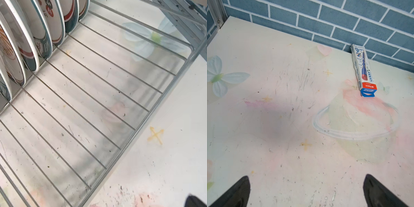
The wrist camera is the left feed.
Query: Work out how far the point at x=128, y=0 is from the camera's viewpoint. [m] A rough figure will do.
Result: Roughly 0.37 meters from the viewpoint.
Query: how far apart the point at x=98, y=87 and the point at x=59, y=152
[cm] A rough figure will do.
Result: approx 12 centimeters
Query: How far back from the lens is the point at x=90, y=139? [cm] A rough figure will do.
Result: 28 centimeters from the camera.
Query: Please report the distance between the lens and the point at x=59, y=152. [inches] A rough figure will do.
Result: The camera is 11 inches from the point at x=59, y=152.
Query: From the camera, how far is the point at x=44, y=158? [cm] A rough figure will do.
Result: Estimated at 28 centimeters.
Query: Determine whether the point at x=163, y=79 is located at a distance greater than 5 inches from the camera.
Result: Yes
